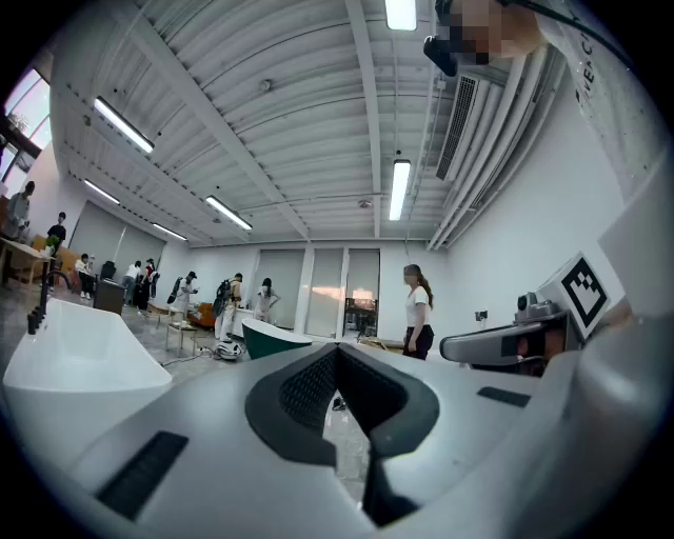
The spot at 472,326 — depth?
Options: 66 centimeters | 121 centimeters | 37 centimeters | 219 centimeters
219 centimeters
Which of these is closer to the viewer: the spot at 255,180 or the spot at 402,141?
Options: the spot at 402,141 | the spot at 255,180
the spot at 402,141
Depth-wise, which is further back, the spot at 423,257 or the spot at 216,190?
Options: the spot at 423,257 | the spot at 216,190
the spot at 423,257
